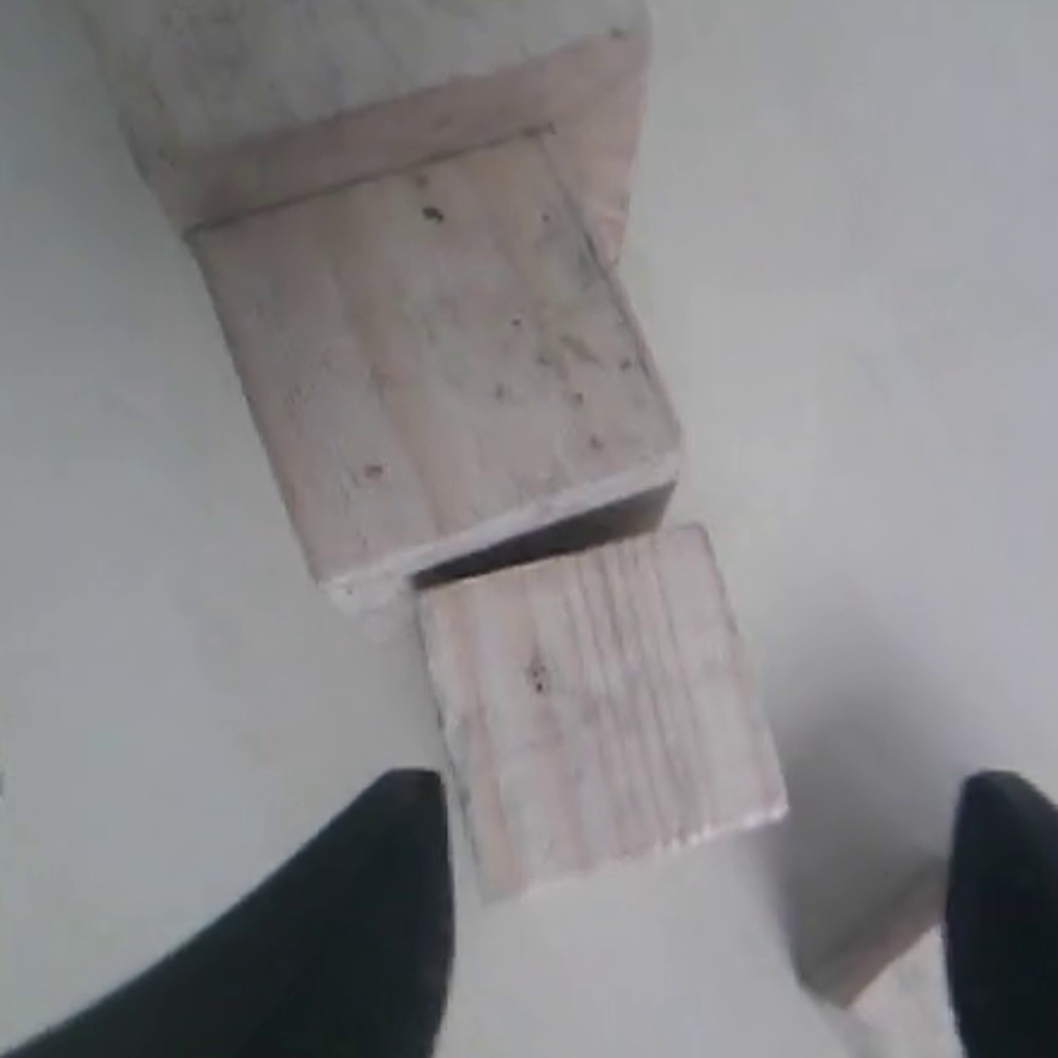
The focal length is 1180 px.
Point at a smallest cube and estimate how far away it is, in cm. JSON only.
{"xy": [602, 716], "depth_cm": 18.0}
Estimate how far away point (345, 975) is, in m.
0.090
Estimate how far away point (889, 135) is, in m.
0.271
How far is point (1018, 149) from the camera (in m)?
0.273
